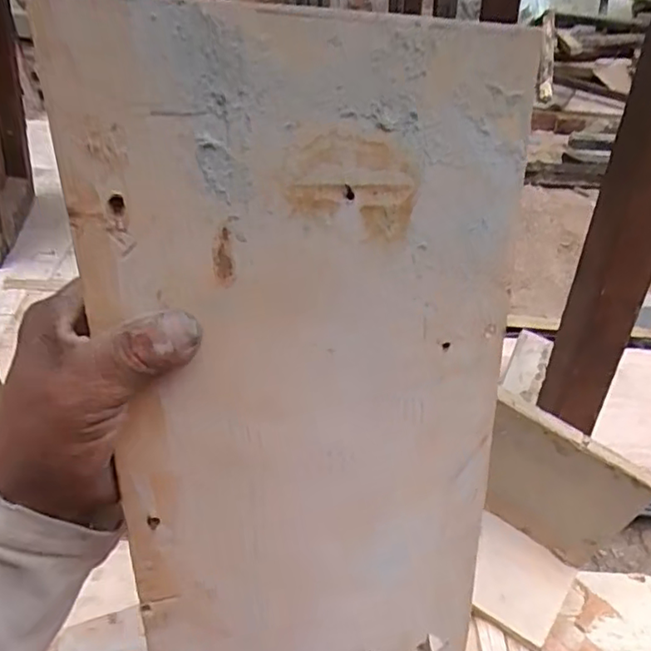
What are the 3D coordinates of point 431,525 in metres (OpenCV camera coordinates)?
(0.061, 0.116, 0.338)

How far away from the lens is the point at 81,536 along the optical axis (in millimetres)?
297

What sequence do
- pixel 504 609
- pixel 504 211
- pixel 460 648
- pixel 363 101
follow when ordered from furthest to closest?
pixel 504 609, pixel 460 648, pixel 504 211, pixel 363 101

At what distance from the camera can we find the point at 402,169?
285 millimetres

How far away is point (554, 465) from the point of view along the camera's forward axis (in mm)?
644

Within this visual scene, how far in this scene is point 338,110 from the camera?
0.891 ft

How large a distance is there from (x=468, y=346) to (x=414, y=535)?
0.373ft

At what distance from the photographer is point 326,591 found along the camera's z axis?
34.0cm

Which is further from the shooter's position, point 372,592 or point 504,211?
point 372,592

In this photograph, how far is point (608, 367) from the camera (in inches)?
25.04

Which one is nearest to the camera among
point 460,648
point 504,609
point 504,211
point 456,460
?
point 504,211

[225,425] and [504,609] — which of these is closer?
[225,425]

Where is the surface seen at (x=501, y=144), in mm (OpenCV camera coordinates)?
(83, -82, 292)

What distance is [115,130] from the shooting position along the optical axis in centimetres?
25.6

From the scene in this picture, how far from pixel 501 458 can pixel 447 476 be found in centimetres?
39.3

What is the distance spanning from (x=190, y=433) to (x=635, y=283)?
1.559 feet

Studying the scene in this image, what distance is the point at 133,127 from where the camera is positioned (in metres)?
0.260

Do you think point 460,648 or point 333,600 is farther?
point 460,648

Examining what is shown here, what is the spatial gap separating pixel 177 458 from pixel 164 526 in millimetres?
40

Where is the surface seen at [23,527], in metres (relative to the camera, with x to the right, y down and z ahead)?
(-0.134, 0.092, 0.276)

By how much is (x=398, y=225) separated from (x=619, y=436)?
0.728 metres

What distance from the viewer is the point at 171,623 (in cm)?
32.7

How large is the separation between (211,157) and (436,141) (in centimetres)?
9.9
